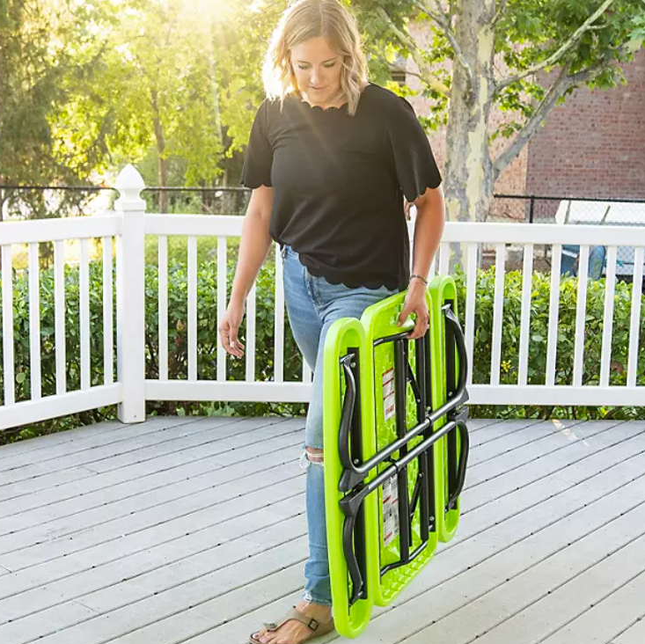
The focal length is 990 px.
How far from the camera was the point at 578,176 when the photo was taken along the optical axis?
50.3ft

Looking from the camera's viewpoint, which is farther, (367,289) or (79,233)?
(79,233)

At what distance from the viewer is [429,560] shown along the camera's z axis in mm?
3119

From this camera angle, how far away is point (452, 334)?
3.11 meters

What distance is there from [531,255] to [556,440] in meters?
0.94

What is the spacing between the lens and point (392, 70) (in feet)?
36.1

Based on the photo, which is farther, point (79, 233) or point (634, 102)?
point (634, 102)

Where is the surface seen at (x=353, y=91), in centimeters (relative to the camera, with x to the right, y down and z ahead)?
(8, -60, 254)

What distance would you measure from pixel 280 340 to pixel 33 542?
1774 mm

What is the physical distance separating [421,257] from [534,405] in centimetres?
262

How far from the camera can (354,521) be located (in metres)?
2.42

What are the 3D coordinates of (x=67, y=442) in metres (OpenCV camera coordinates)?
(-1.16, 0.55, 4.48)

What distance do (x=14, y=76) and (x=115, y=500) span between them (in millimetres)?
12673

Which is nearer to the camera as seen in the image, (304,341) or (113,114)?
(304,341)

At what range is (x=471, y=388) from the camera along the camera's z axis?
483cm

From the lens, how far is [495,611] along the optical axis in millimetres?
2939

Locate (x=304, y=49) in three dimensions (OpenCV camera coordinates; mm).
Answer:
(-45, -698, 2523)

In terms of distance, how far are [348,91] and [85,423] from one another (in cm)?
284

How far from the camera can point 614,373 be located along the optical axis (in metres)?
5.60

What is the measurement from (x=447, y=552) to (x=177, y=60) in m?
11.4

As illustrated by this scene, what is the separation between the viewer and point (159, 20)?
1488 cm

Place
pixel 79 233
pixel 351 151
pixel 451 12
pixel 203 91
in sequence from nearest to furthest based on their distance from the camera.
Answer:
pixel 351 151, pixel 79 233, pixel 451 12, pixel 203 91

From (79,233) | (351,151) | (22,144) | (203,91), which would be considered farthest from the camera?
(22,144)
